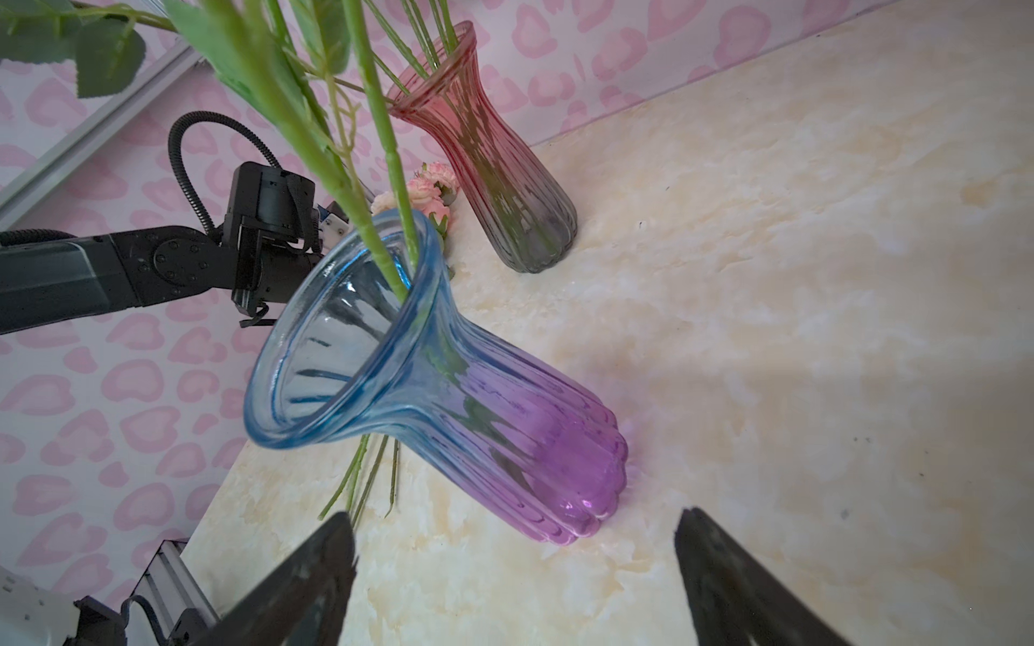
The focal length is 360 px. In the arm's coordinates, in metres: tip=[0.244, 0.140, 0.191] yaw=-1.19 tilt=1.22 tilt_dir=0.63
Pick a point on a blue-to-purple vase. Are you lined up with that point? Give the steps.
Blue-to-purple vase: pixel (504, 436)
Spot straight below the gripper: (679, 586)
Offset right in the picture ≈ -0.039 m
Offset up in the picture ≈ 0.051 m
Picture right, in the arm's axes = (cos(yaw), sin(yaw)) = (cos(-1.19), sin(-1.19)) = (0.372, -0.928)
Picture up, in the arm's axes = (-sin(yaw), cos(yaw)) = (0.928, 0.372)
Move = offset right × picture right + offset up × picture up = -0.039 × (0.372, -0.928) + 0.051 × (0.928, 0.372) = (0.033, 0.055) m
Target = tip + move = (0.244, 0.140) + (0.033, 0.055) = (0.277, 0.195) m
Distance to move = √(0.033² + 0.055²) = 0.064 m
Lined up (within 0.02 m)? 0.064 ≥ 0.02, so no
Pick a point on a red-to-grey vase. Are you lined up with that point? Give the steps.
Red-to-grey vase: pixel (504, 184)
Spot straight below the gripper: (679, 586)
Offset right in the picture ≈ -0.056 m
Offset up in the picture ≈ 0.305 m
Picture right, in the arm's axes = (cos(yaw), sin(yaw)) = (cos(-1.19), sin(-1.19)) = (0.372, -0.928)
Picture up, in the arm's axes = (-sin(yaw), cos(yaw)) = (0.928, 0.372)
Move = offset right × picture right + offset up × picture up = -0.056 × (0.372, -0.928) + 0.305 × (0.928, 0.372) = (0.262, 0.165) m
Target = tip + move = (0.244, 0.140) + (0.262, 0.165) = (0.506, 0.305) m
Distance to move = √(0.262² + 0.165²) = 0.310 m
Lined up (within 0.02 m)? 0.310 ≥ 0.02, so no
